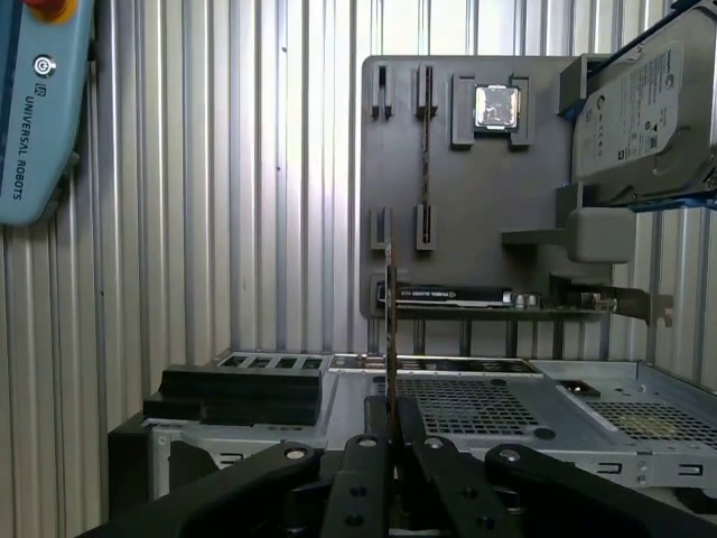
is the narrow cradle at <426, 168> behind the hard drive at <644, 112> depth-wise
(Y/N)
Y
What's farther from the viewpoint: pixel <318, 130> or pixel <606, 84>?
pixel <318, 130>
Need depth of the expansion card at <482, 294> from the camera. [cm] A rough figure will do. Leave out the unit.
30
Give an estimate of the distance between the hard drive at <644, 112> and the narrow cradle at <426, 168>. [cm] A rough figure will do. Leave out the unit.
15
Pixel <487, 25> — depth? [cm] A rough figure will do. Leave out the unit.
36
Give the depth of pixel <149, 272> relative to the camera. [cm] A rough figure will do. Leave out the unit.
38
distance from pixel <149, 272> to the expansion card at <482, 294>? [cm] A rough figure will do. Leave out the unit.
27
